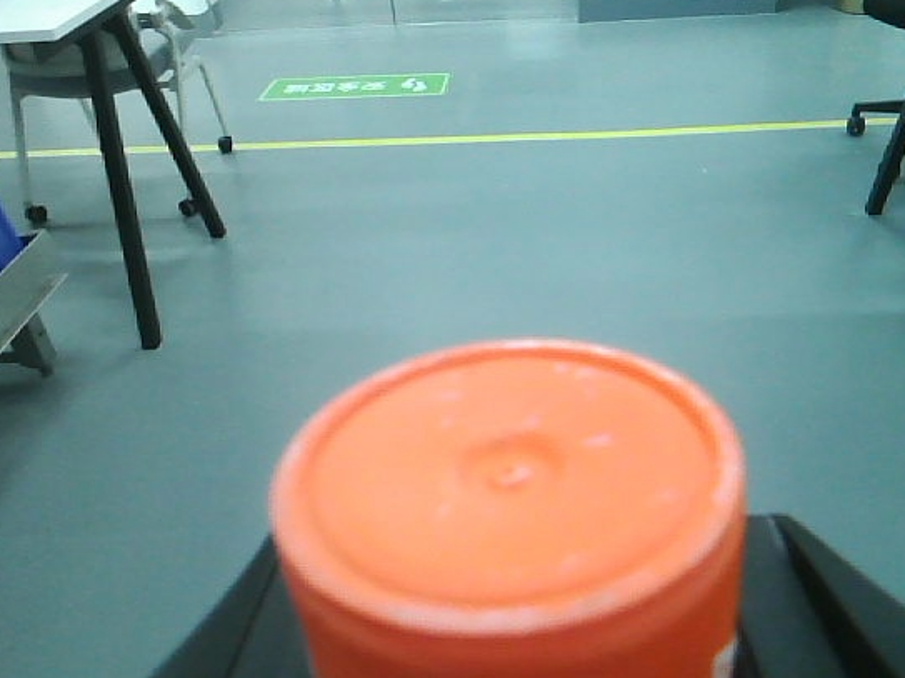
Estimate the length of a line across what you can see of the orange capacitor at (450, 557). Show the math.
Physical size ≈ 4.2 cm
Endpoints: (280, 557), (742, 557)
Apparent size = 742 - 280 = 462 px
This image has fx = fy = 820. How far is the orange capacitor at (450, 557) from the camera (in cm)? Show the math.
Depth = focal length * physical size / apparent size = 820 * 4.2 / 462 = 7.5 cm
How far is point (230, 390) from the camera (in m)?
1.784
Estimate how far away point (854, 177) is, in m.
2.433
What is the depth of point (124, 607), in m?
1.343
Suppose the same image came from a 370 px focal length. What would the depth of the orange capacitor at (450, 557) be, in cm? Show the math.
Depth = focal length * physical size / apparent size = 370 * 4.2 / 462 = 3.4 cm
